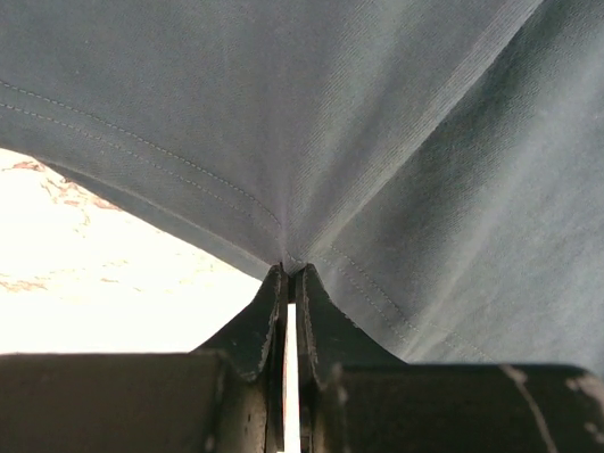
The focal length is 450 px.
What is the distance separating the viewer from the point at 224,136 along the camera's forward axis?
0.15 m

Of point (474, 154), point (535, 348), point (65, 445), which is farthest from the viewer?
point (535, 348)

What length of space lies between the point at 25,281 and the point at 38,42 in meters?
0.10

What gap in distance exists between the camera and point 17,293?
7.33 inches

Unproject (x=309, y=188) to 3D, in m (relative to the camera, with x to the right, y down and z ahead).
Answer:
(0.003, -0.013, 0.149)

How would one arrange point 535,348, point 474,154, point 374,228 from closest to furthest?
1. point 474,154
2. point 374,228
3. point 535,348

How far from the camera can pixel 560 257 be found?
7.47 inches

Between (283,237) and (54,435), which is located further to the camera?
(283,237)

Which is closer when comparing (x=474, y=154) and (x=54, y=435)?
(x=54, y=435)

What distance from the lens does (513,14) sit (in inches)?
5.04

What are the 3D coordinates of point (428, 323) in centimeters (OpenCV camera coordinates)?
(5.8, 4.4, 20.5)

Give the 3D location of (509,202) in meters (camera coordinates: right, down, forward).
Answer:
(0.080, -0.010, 0.172)

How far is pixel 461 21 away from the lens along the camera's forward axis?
0.425 ft

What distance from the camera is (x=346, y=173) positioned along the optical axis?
0.494 feet

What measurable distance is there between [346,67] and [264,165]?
4.1 centimetres

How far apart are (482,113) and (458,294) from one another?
8.4 centimetres

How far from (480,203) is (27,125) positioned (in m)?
0.16

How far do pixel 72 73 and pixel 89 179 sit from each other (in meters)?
0.04

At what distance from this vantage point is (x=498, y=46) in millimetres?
134

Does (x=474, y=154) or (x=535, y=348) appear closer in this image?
(x=474, y=154)

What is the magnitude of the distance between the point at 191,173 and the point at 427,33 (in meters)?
0.09

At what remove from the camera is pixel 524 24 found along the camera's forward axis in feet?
0.44

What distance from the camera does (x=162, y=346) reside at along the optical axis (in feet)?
0.68
